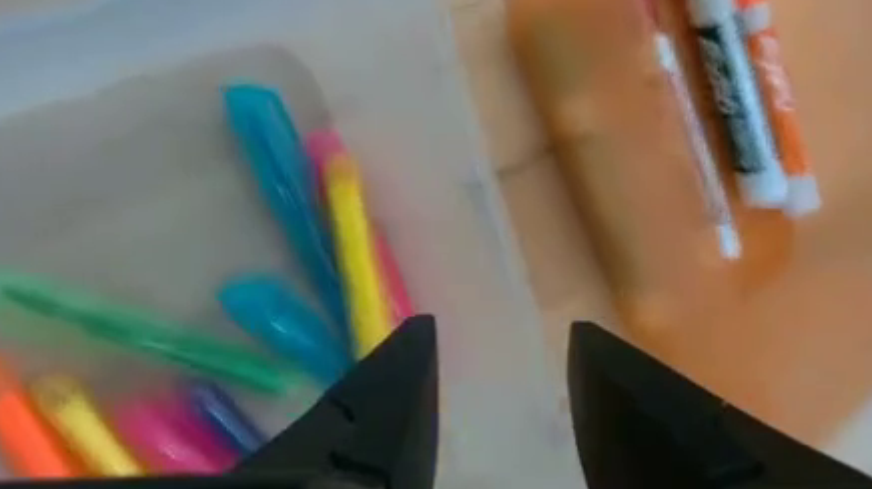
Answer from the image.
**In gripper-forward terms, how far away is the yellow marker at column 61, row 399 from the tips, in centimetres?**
4.1 cm.

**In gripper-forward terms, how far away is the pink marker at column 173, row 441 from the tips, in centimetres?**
4.9 cm.

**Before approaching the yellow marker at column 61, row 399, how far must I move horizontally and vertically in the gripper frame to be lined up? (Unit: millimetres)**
The gripper should go 108 mm to the left and 39 mm down.

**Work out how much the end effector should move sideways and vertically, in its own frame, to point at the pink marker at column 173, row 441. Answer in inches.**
Aligning the claw with the pink marker at column 173, row 441 in the gripper's own frame takes 3.4 in to the left and 2.3 in down.

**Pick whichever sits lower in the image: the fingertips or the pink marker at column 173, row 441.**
In the image, the pink marker at column 173, row 441 appears lower than the fingertips.

